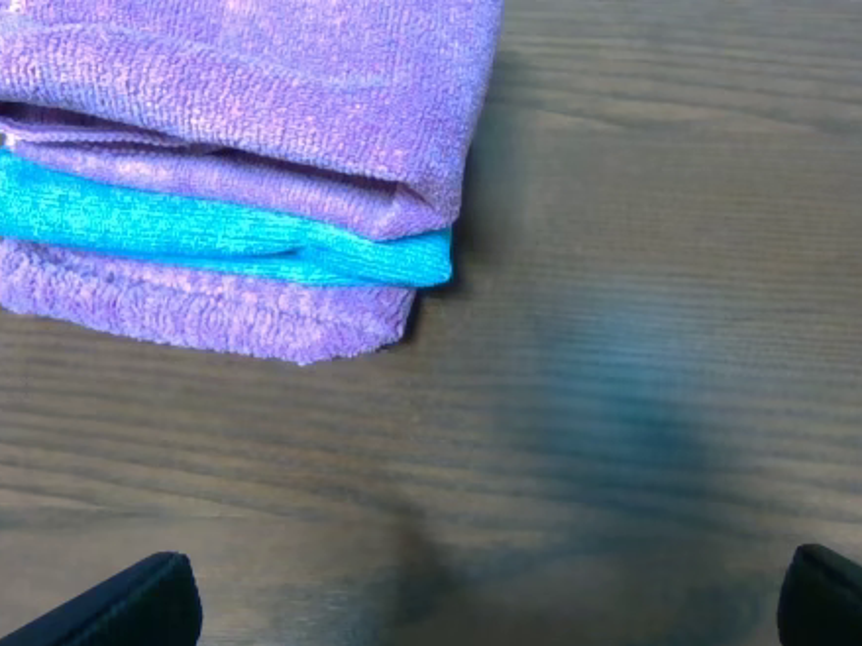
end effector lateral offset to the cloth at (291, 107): left 0.047 m
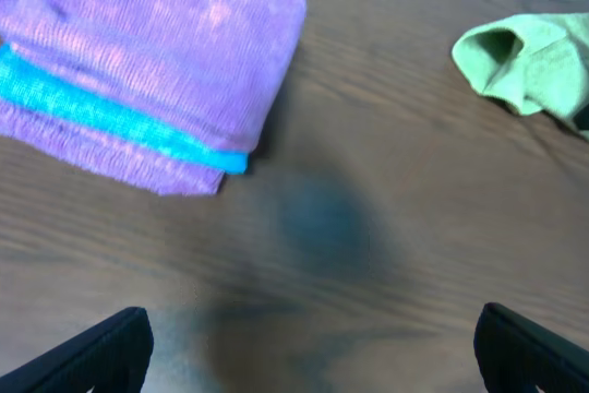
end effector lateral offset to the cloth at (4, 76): left 0.163 m
